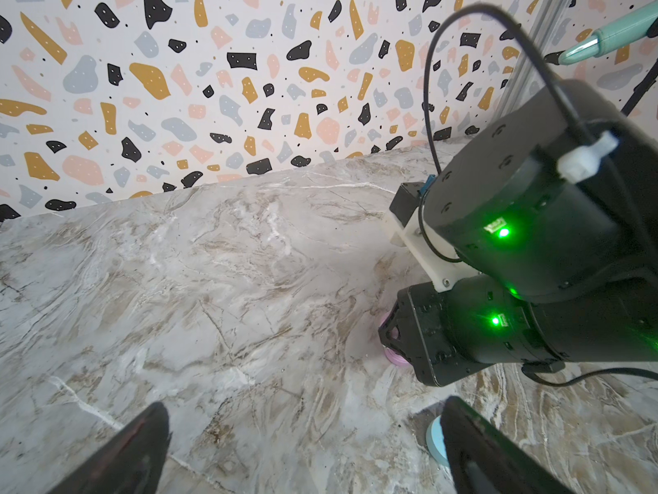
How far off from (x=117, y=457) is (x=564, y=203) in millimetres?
152

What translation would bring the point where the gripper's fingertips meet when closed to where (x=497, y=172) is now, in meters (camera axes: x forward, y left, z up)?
(0.021, -0.073, 0.081)

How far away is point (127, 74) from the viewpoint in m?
0.44

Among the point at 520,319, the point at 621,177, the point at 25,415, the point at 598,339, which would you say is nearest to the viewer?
the point at 621,177

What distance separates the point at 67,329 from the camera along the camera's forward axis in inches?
12.86

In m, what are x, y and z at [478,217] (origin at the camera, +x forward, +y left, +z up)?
(0.110, -0.055, 0.010)

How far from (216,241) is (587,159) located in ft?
1.50

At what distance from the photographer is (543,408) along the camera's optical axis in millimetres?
314

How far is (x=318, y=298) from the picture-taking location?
391 mm

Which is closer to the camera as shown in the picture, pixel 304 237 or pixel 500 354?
pixel 500 354

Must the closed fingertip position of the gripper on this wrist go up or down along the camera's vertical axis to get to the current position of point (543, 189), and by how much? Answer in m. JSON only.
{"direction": "up", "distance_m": 0.073}

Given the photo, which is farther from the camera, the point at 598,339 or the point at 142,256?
the point at 142,256

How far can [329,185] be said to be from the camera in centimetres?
59.6

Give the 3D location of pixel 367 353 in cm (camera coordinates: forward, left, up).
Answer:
(33.9, -4.5, -12.3)

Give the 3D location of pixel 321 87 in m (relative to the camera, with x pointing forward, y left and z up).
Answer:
(0.586, 0.018, 0.305)

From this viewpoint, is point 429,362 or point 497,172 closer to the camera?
point 497,172

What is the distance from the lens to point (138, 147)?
0.50 metres

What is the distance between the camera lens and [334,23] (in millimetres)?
527

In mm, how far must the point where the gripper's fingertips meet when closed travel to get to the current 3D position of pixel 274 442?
222

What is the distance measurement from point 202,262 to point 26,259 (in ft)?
0.94

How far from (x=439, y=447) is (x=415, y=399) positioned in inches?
2.04

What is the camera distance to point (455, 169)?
0.14 m

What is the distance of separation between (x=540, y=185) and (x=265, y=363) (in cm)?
30.4

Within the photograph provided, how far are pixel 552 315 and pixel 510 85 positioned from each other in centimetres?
81.6

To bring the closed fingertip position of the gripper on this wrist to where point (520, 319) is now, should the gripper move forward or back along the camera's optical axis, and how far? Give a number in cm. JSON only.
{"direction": "forward", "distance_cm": 7.1}

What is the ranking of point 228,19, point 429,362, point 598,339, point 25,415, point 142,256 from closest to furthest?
point 598,339, point 429,362, point 25,415, point 142,256, point 228,19

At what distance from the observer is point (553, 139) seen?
98 millimetres
